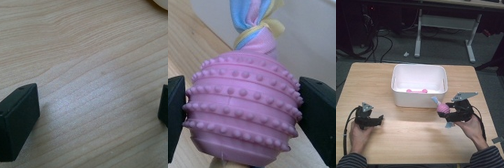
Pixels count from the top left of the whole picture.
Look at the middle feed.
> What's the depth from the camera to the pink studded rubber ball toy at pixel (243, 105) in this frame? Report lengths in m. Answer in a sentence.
Measured from the camera, the pink studded rubber ball toy at pixel (243, 105) is 0.078 meters away.
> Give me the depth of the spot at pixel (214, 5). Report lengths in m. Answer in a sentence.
The spot at pixel (214, 5) lies at roughly 0.231 meters from the camera.
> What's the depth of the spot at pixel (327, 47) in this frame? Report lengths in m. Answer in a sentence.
The distance between the lens and the spot at pixel (327, 47) is 0.146 meters.
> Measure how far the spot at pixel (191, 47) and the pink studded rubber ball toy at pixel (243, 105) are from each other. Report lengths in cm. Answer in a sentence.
A string stretched from the spot at pixel (191, 47) to the pink studded rubber ball toy at pixel (243, 105) would measure 23.2 centimeters.
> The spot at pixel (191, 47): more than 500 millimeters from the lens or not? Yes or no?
No
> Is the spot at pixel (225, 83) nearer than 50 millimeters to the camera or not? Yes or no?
No
